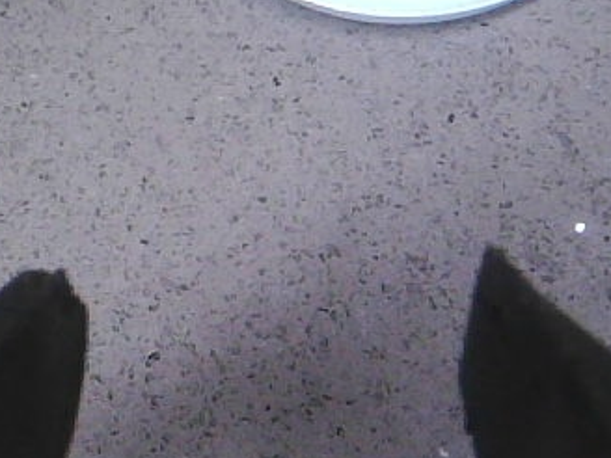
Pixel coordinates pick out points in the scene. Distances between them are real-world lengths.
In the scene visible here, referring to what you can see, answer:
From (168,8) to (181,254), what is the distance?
9.5 centimetres

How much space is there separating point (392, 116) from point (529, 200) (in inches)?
2.09

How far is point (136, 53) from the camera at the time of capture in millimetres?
325

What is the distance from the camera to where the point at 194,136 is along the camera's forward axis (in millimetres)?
314

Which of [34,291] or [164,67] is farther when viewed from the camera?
[164,67]

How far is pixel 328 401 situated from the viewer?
0.936ft

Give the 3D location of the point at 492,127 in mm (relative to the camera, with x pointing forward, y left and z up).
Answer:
(310, -63, 34)

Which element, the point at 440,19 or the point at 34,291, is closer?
the point at 34,291

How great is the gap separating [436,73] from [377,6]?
0.031m

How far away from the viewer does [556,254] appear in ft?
0.970

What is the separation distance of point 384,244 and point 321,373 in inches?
1.80

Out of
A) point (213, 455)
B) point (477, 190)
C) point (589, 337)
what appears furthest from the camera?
point (477, 190)

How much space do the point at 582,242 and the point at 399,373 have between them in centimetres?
7.2

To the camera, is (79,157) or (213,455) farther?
(79,157)

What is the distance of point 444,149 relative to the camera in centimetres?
30.8

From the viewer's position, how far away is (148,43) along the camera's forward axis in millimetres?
326

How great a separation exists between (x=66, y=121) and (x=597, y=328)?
18.8cm

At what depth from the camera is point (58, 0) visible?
1.095 ft

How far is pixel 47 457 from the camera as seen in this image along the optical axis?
11.0 centimetres

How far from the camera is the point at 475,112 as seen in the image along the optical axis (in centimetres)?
31.2

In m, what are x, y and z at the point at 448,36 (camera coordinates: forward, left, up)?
(0.321, -0.051, 0.068)

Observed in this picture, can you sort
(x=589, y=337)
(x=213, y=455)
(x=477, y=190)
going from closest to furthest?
(x=589, y=337), (x=213, y=455), (x=477, y=190)

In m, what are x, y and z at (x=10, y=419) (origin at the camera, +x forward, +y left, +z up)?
(0.099, 0.031, -0.020)
